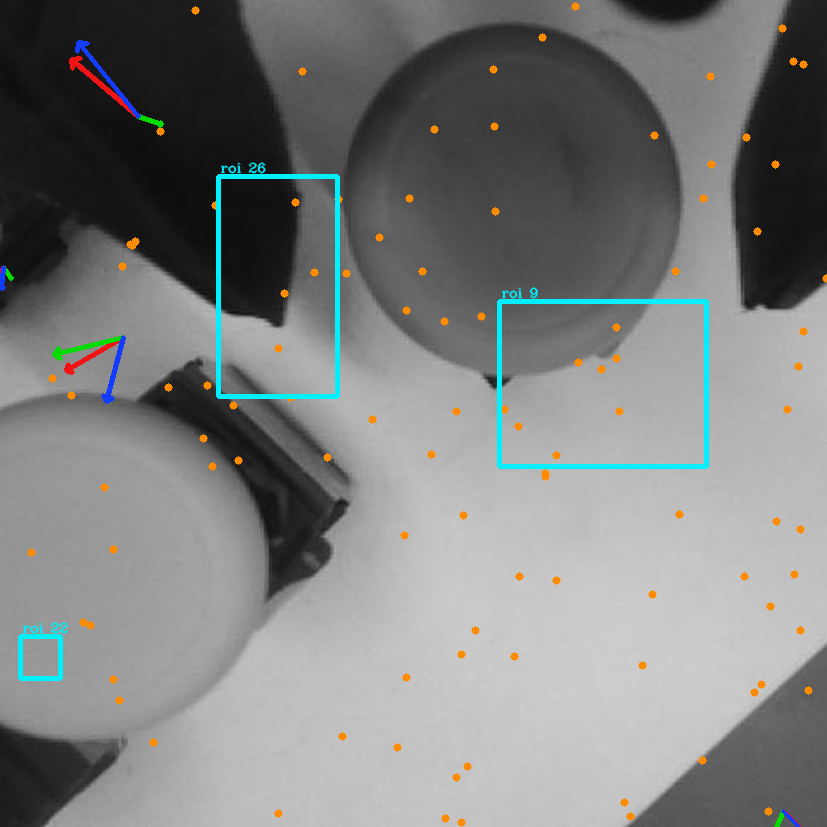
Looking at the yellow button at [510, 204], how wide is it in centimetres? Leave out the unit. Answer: 3.8
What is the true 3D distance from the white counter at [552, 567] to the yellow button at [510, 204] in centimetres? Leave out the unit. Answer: 9.6
